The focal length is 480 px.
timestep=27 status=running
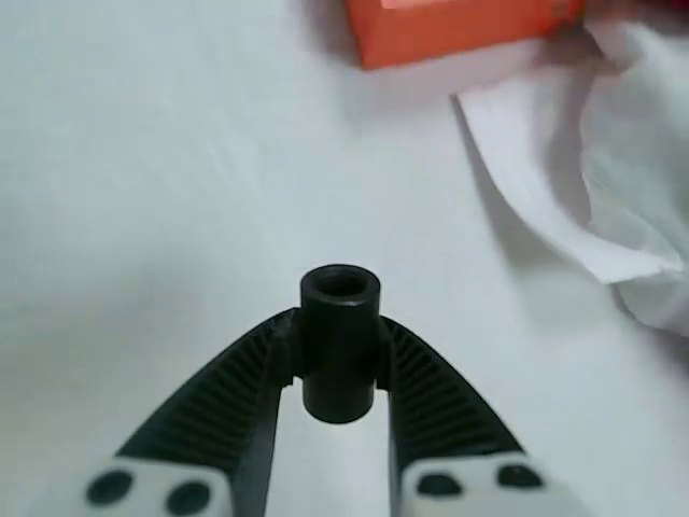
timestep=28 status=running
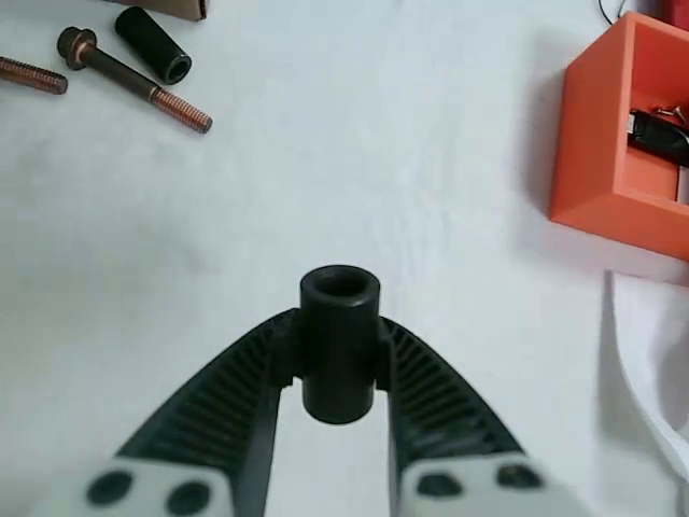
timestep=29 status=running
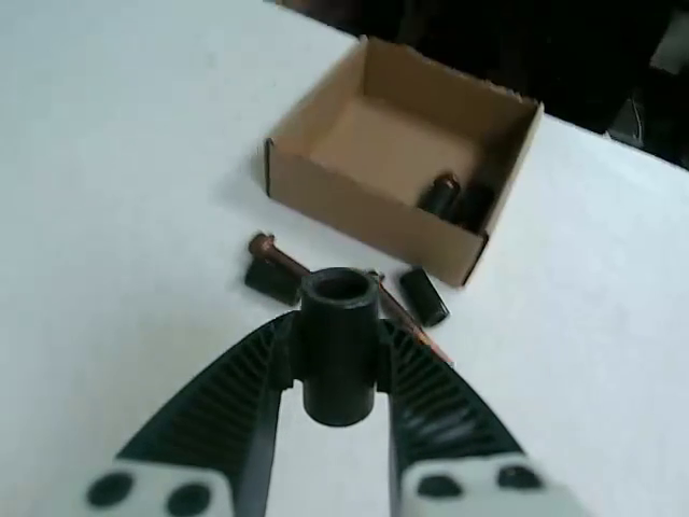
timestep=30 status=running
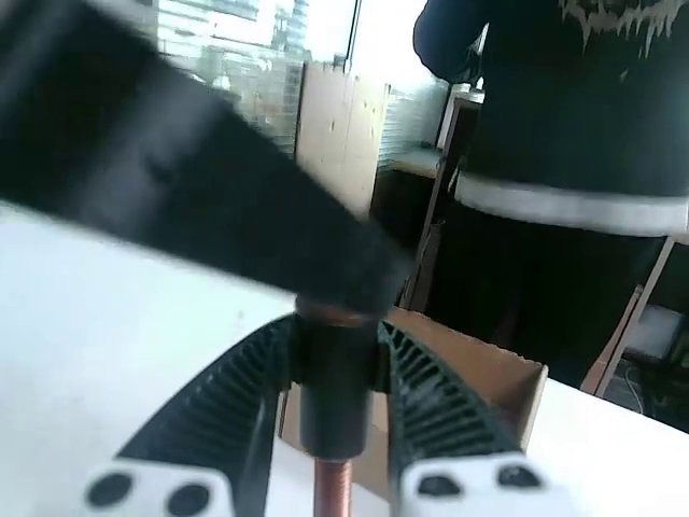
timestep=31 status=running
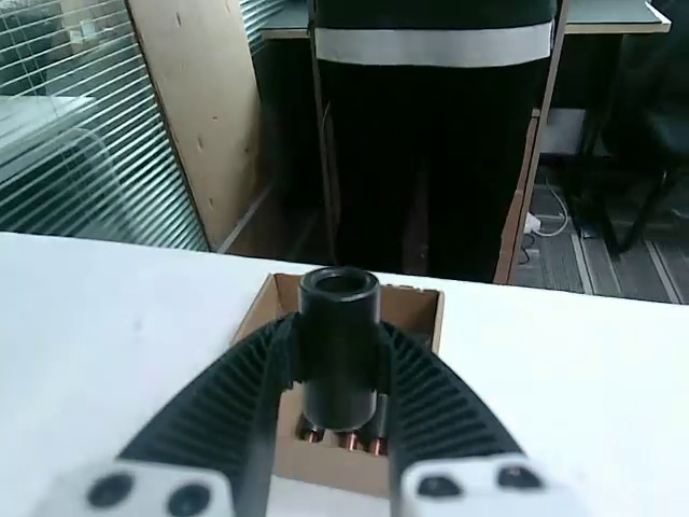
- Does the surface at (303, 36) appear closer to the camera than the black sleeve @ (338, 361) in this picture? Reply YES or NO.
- NO.
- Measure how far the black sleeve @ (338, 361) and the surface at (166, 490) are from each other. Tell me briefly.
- It comes to 0.066 meters.
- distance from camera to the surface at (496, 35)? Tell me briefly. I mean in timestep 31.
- Its depth is about 0.703 meters.
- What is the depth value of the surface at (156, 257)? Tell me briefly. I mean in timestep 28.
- Approximately 0.224 meters.
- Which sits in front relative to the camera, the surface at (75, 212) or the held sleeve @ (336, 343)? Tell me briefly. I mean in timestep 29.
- The held sleeve @ (336, 343), I think.
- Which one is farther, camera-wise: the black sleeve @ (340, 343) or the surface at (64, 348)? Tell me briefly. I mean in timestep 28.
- The surface at (64, 348) lies farther out.
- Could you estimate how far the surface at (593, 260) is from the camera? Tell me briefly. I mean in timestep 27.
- It's about 0.204 meters away.
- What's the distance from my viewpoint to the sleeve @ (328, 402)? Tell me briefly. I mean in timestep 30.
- I'd say 0.129 meters.
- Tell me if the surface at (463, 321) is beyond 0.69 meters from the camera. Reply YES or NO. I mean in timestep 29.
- NO.
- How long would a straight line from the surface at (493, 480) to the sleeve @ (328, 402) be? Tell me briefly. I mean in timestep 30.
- They're about 0.060 meters apart.
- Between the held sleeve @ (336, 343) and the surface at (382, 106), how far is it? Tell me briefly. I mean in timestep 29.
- Approximately 0.341 meters.
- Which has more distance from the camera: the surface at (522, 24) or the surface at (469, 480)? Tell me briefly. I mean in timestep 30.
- My answer is the surface at (522, 24).
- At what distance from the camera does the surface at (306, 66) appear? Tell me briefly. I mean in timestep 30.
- Its depth is about 1.091 meters.
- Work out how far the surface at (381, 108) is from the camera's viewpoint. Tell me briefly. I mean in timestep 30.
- Maybe 1.399 meters.
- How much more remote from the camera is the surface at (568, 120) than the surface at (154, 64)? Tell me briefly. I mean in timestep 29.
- by 0.478 meters
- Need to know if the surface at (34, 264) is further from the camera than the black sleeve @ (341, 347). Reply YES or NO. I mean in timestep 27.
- YES.
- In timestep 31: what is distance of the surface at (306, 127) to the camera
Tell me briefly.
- It's 1.800 meters away.
